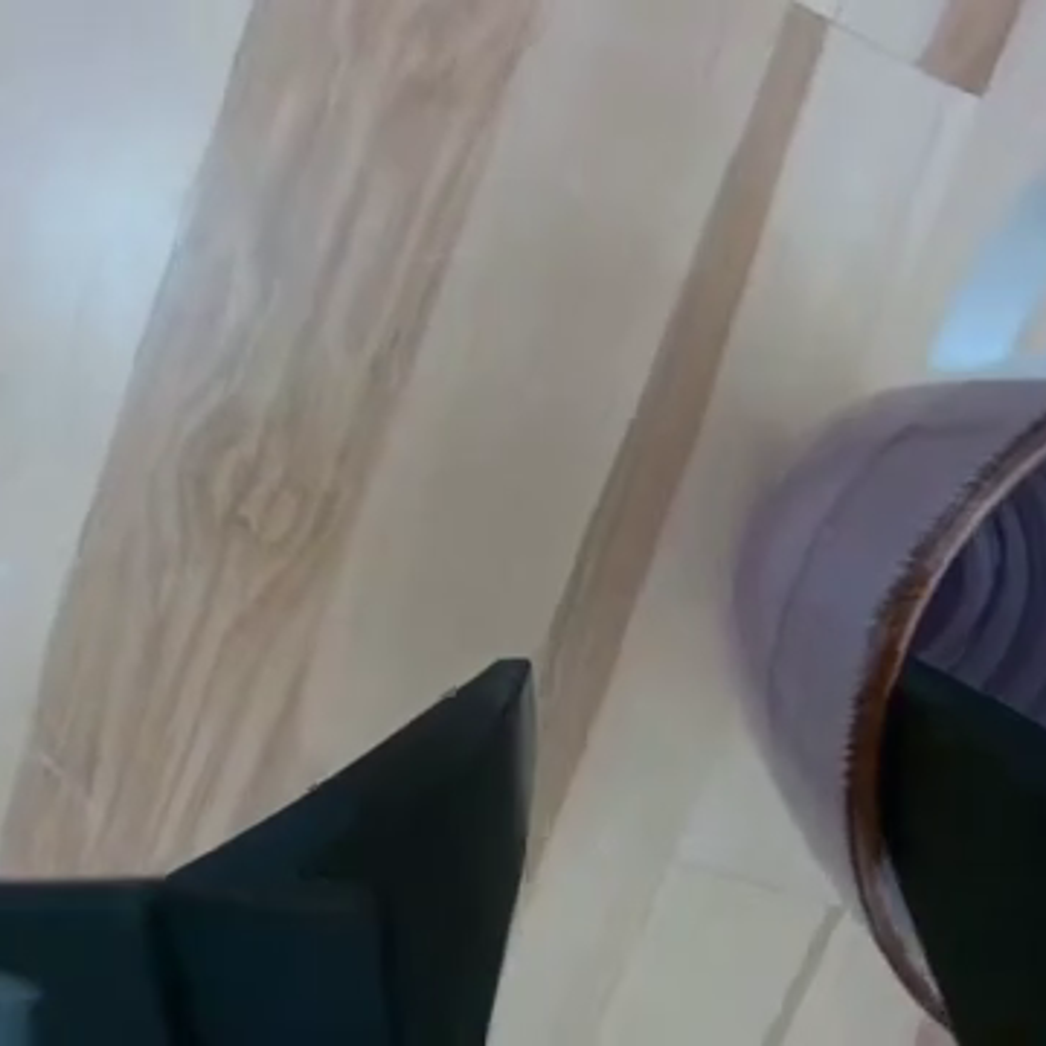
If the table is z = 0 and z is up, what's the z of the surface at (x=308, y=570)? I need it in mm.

Approx. 0 millimetres

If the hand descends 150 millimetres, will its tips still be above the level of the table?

No

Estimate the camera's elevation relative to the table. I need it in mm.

Approx. 186 millimetres

